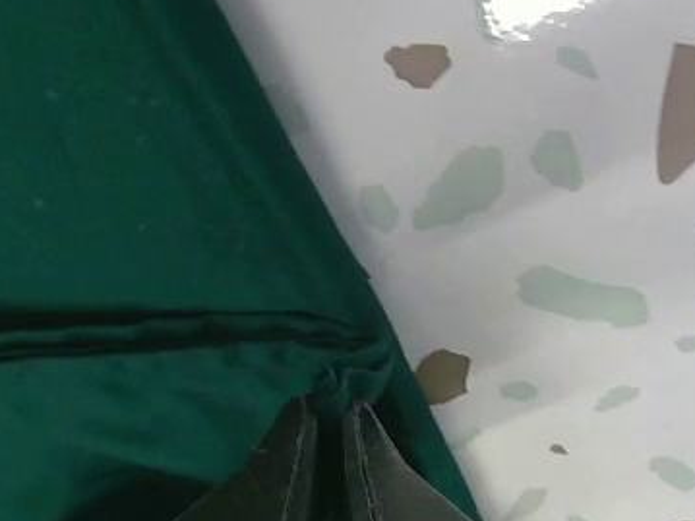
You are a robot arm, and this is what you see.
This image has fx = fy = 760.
The surface at (237, 367) is less than 20 inches from camera, true? Answer yes or no.
Yes
camera to the surface at (421, 186) distance pls
I need it in inches. Number only.
6.0
How far is the surface at (548, 324) away from the surface at (622, 150), in inches? Number only.
1.8
Estimate the real-world distance between the surface at (194, 349) and the surface at (409, 70). I need it in inches. Number only.
3.3
How far does the surface at (548, 324) lie from the point of view of this shot, in inches? Number only.
6.8
Less than 10 inches from the camera: is that where the surface at (622, 150) is? Answer yes or no.
Yes
Tell me: the surface at (194, 349) or the surface at (409, 70), which is nearer the camera?
surface at (409, 70)
Tell me the distance from the camera to the surface at (312, 318). I need it in inches. Number only.
6.9
